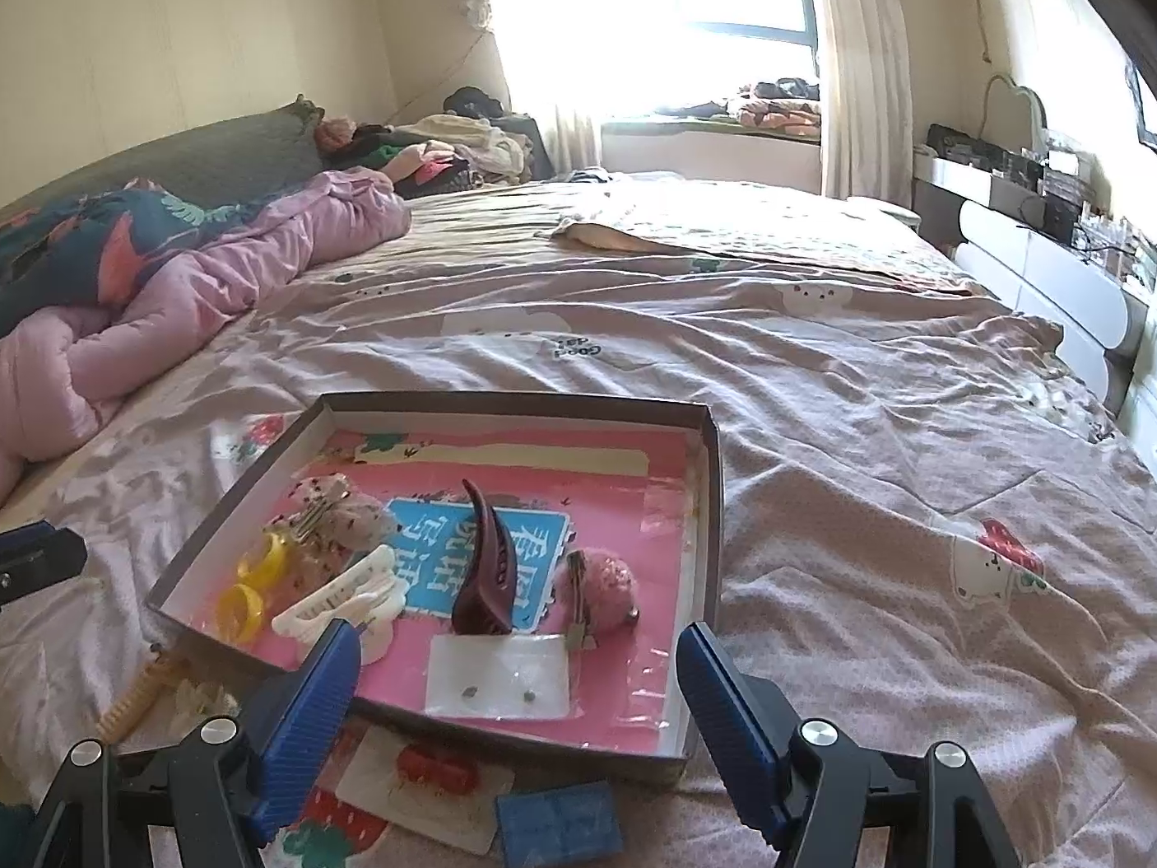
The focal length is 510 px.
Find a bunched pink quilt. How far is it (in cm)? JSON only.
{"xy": [135, 322], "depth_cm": 62.1}
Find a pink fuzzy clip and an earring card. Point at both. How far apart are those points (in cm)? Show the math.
Pink fuzzy clip: at (597, 581), depth: about 22.2 cm
Earring card: at (497, 678), depth: about 21.3 cm
Difference in the image plane: about 6.1 cm
Depth difference = 22.2 - 21.3 = 0.9 cm
Total distance = sqrt(difference in the image plane^2 + depth difference^2) = sqrt(6.1^2 + 0.9^2) = 6.2 cm
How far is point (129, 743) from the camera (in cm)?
19.9
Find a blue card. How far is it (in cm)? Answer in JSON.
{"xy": [560, 824], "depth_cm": 15.0}
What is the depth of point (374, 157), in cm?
170.7
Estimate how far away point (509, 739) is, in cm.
16.8
